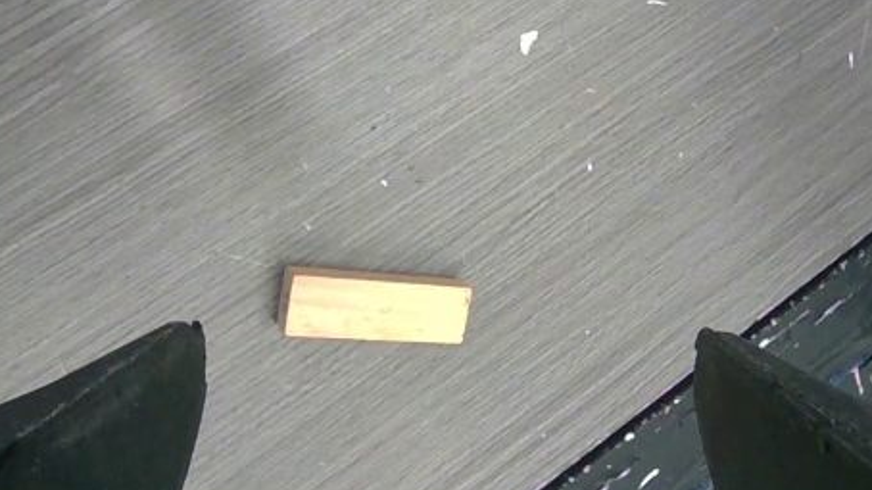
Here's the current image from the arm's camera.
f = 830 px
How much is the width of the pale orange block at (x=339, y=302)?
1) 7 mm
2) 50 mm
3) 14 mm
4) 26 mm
4
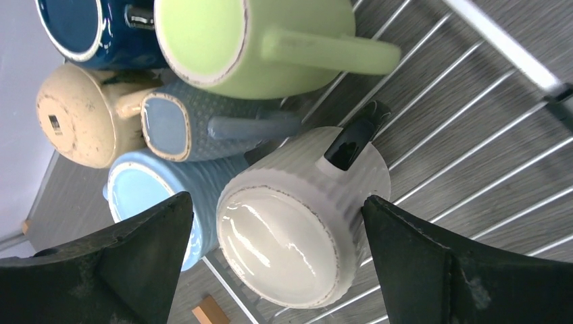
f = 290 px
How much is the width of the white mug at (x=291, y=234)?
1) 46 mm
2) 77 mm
2
